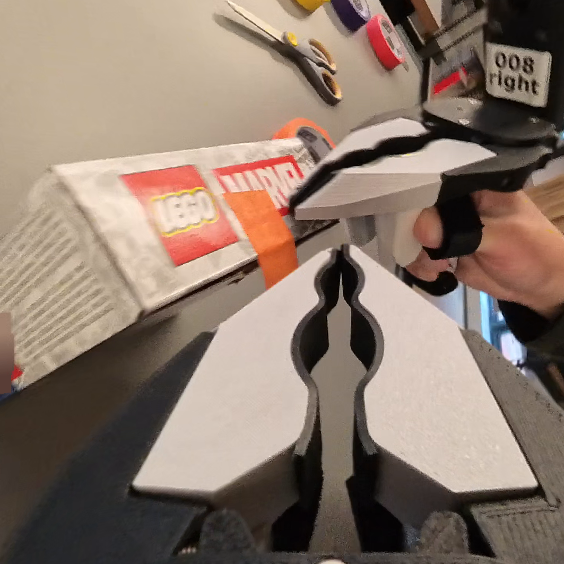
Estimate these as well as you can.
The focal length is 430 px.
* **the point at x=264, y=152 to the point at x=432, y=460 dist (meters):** 0.149
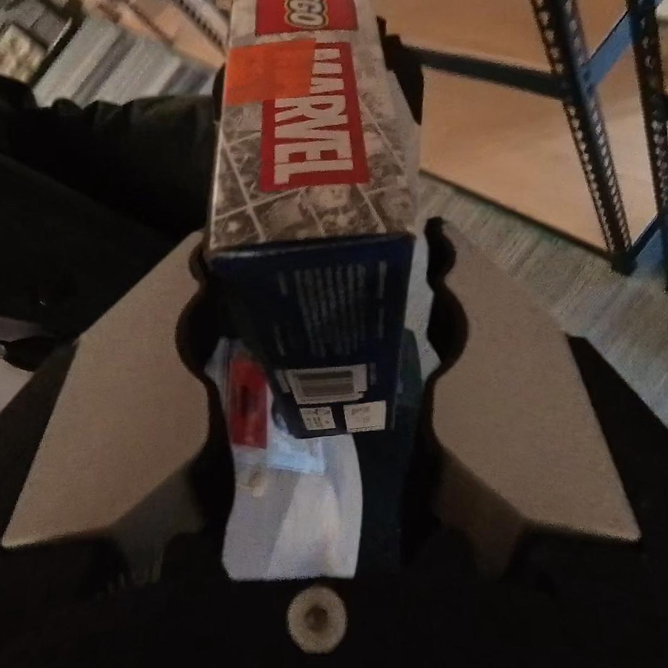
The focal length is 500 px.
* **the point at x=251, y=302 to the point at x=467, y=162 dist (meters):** 1.419
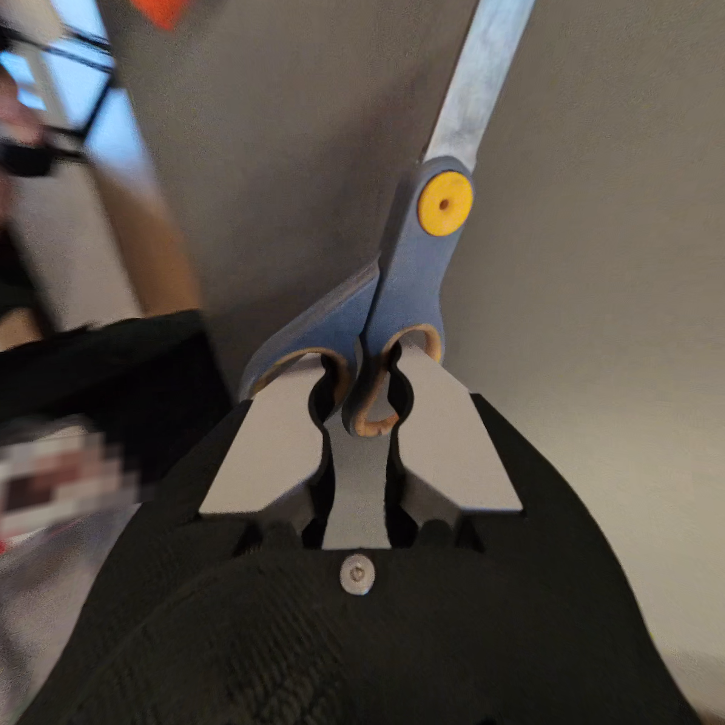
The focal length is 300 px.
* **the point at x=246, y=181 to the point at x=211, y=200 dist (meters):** 0.041
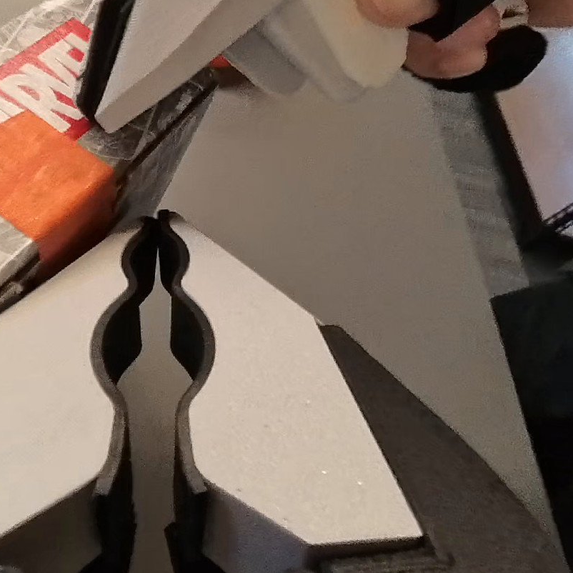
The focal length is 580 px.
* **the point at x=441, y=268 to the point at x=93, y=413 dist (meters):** 0.319
